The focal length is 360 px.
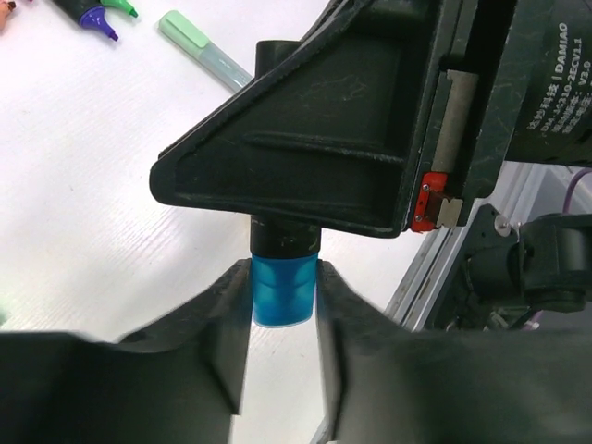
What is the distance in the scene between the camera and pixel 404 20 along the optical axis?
98mm

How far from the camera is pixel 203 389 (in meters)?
0.069

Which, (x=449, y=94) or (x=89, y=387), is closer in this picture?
(x=89, y=387)

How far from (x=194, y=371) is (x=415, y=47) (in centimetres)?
10.0

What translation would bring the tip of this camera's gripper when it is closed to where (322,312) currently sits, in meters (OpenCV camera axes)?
(0.013, 0.008, -0.048)

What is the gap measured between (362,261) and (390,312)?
0.062 meters

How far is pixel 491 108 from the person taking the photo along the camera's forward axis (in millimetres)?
100

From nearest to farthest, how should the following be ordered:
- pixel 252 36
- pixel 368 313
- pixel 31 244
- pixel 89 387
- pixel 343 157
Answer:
pixel 89 387
pixel 368 313
pixel 343 157
pixel 31 244
pixel 252 36

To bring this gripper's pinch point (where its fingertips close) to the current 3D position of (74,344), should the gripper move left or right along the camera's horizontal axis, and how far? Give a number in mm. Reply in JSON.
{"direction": "left", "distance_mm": 16}

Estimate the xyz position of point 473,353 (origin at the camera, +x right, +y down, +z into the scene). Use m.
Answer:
(0.016, 0.012, 0.033)

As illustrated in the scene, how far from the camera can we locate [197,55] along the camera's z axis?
337 mm

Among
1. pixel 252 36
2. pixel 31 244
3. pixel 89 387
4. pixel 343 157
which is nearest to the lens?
pixel 89 387

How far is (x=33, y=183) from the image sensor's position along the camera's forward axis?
0.869 feet

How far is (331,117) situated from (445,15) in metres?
0.040

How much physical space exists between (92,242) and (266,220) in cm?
20.6

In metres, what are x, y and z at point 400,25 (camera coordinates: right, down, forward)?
(0.028, -0.056, 0.099)

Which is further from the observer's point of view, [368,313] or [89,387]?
[368,313]

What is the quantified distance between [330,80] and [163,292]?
0.772 ft

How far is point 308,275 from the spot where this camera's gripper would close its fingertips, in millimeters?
16

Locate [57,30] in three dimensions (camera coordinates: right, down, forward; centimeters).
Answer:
(-19.9, -16.3, 29.5)

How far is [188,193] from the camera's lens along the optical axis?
117mm

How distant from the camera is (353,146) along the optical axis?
114mm

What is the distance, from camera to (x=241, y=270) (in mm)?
128

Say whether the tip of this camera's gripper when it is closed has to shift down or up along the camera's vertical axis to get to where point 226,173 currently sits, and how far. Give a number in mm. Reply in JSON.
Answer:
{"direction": "up", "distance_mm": 33}

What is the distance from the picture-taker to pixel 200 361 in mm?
68

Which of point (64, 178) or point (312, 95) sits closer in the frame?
point (312, 95)
